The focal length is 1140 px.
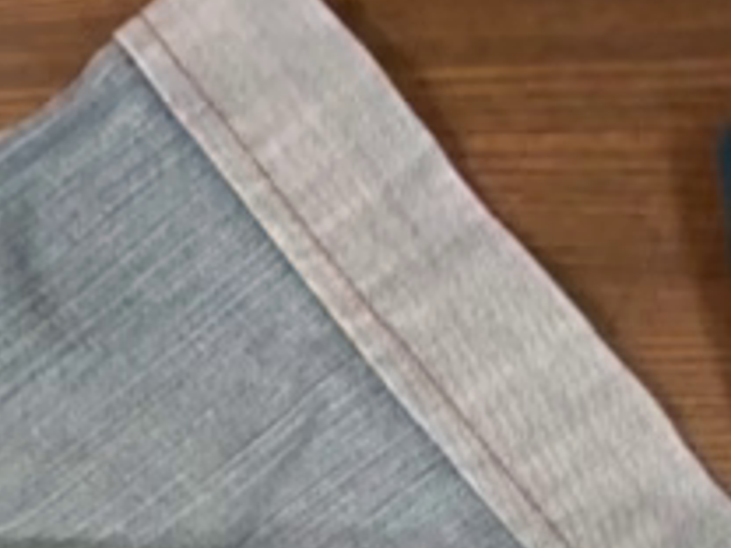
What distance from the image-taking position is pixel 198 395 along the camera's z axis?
0.224 meters

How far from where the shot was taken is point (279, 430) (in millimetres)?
223

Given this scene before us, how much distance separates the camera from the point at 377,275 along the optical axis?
22.7cm

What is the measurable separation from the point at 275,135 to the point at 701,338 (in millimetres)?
86

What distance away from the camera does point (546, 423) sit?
224 mm

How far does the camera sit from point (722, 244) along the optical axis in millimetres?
229

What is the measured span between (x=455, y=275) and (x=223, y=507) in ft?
0.204

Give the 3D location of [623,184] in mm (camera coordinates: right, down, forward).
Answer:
(45, -16, 230)

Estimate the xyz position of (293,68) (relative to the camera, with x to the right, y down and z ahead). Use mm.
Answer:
(-15, -40, 232)

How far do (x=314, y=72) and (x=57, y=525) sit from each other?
4.05 inches

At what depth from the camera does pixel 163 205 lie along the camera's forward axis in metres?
0.229

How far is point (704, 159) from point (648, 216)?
1.4 cm

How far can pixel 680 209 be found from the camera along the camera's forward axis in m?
0.230

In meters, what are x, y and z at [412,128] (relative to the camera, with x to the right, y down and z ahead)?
(0.007, -0.027, 0.230)

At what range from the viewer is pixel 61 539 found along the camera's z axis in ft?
0.719

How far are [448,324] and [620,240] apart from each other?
34mm

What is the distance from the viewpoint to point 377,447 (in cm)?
22.3

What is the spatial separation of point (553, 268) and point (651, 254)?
17 millimetres
